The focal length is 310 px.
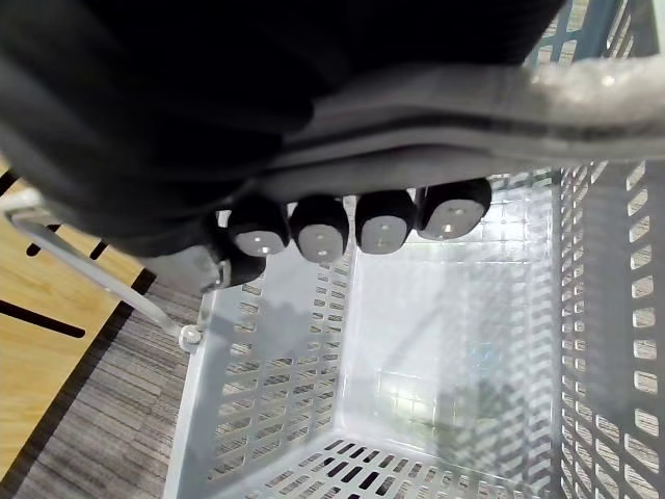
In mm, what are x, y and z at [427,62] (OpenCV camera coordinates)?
(18, -34, 55)

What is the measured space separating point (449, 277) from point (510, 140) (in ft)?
0.921

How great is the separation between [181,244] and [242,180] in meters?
0.026

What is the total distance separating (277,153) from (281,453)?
27.2 centimetres

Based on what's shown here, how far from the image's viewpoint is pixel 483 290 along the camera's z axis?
306 millimetres

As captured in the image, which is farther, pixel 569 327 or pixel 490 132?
pixel 569 327

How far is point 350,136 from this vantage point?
0.065m

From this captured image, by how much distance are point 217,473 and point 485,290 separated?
27.0 cm

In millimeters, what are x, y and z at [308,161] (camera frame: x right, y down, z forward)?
(-4, -22, 71)

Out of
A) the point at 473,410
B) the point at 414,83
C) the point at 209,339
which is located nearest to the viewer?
the point at 414,83

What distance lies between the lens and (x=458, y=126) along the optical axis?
61 millimetres

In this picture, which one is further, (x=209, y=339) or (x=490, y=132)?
(x=209, y=339)

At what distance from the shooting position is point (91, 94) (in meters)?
0.044

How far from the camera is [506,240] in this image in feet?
1.035

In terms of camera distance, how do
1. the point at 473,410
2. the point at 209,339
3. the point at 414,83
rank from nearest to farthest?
1. the point at 414,83
2. the point at 209,339
3. the point at 473,410

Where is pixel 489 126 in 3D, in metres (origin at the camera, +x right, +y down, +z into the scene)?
(0.032, -0.026, 0.061)

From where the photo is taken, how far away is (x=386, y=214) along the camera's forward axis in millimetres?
81

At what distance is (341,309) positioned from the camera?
1.129 ft

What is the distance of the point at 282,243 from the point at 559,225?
35.8 cm

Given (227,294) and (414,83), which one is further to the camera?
(227,294)

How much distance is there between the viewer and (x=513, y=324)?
0.293 m

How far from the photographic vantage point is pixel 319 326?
1.014 feet

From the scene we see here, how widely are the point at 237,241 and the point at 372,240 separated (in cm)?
3.9
